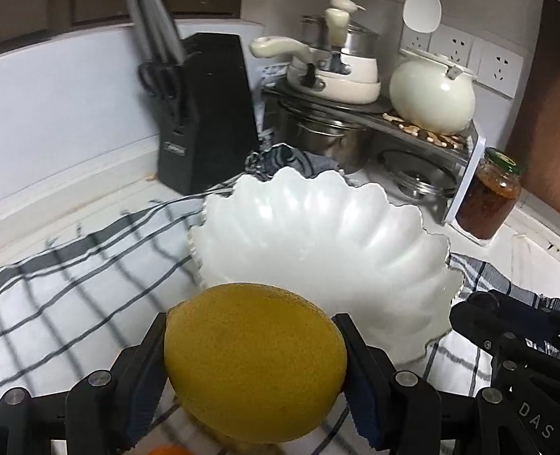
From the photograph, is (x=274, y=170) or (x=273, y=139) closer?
(x=274, y=170)

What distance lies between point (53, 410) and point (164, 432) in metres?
0.18

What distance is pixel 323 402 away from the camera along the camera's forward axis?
76 mm

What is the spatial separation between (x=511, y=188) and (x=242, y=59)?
46.0 cm

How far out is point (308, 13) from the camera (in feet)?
1.80

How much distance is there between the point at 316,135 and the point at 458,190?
0.25 metres

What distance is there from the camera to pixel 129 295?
0.29 meters

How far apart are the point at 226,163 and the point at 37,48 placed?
12.91 inches

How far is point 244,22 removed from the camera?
0.53 meters

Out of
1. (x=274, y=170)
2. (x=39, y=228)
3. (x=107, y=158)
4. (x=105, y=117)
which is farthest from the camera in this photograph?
(x=274, y=170)

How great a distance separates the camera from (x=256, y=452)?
0.575 feet

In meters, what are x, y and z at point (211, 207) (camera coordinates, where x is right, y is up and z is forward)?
(-0.073, 0.021, 0.327)

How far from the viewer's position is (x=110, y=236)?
0.35 metres

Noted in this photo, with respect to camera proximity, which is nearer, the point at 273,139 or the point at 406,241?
the point at 406,241

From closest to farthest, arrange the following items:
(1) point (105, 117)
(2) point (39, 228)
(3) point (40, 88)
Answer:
(3) point (40, 88) < (2) point (39, 228) < (1) point (105, 117)

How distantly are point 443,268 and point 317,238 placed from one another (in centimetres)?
16.3

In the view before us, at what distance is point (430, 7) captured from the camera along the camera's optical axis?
38.0 centimetres

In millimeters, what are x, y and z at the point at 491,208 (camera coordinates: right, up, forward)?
(355, 35, 432)

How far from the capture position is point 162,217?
38.0cm

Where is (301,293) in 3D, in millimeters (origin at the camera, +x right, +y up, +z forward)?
(23, -71, 328)

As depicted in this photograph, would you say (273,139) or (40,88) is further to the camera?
(273,139)

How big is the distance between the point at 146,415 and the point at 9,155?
0.40 m

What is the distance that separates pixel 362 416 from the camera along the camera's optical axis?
6.9cm
